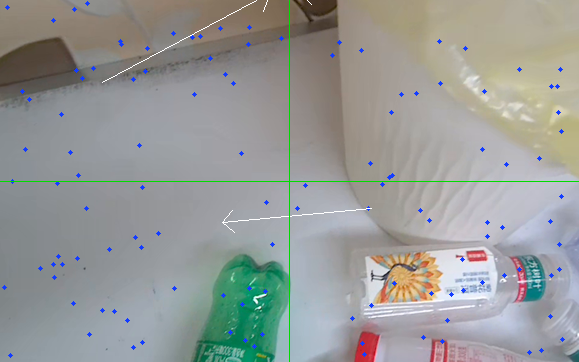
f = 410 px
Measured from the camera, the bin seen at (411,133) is 249 mm away.
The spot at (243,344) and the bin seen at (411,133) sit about 192 mm from each other.
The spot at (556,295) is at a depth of 326 mm.
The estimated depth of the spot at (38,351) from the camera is 387 mm.
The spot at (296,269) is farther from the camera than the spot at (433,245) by 59 mm.
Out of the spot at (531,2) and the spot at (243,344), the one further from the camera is the spot at (243,344).
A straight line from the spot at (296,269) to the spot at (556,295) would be 248 mm long.
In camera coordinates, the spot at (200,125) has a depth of 482 mm.
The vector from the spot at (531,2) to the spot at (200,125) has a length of 388 mm.
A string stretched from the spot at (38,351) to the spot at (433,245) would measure 340 mm.
